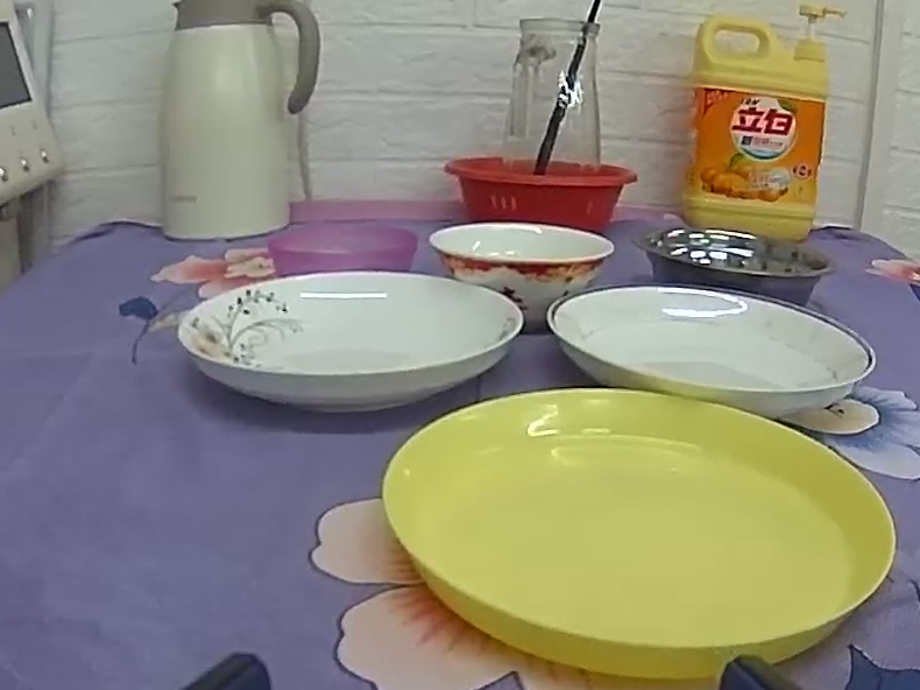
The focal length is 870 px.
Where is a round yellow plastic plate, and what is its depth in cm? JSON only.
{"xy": [638, 529], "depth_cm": 31.1}
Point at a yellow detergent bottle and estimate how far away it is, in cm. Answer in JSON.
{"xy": [757, 133], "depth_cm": 82.2}
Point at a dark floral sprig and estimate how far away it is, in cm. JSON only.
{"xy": [241, 323], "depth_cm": 46.7}
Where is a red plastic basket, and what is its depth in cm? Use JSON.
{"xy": [539, 191], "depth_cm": 74.6}
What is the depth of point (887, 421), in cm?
42.6
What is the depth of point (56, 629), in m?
0.236
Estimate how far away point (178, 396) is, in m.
0.405
